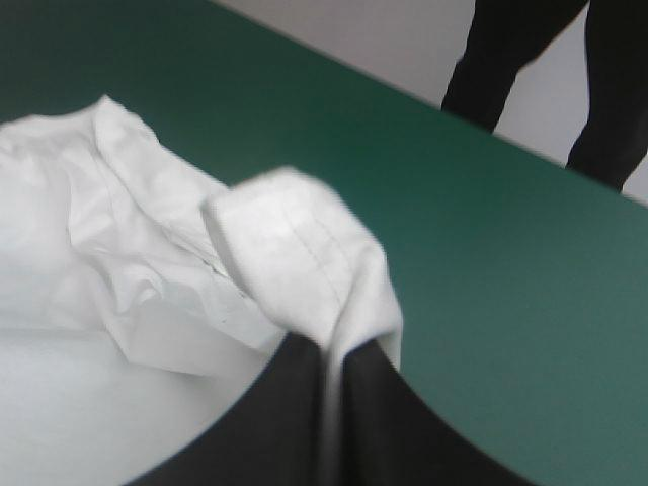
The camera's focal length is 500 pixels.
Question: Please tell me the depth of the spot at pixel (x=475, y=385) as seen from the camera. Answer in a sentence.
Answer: The spot at pixel (x=475, y=385) sits about 43.3 centimetres away.

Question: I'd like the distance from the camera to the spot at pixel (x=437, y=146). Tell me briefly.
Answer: About 54.6 centimetres.

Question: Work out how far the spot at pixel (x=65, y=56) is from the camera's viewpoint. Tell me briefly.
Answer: Looks like 60.7 centimetres.

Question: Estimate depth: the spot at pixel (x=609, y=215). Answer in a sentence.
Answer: The spot at pixel (x=609, y=215) sits about 50.3 centimetres away.

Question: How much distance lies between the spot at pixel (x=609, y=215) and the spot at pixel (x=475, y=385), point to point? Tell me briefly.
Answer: Roughly 22.4 centimetres.

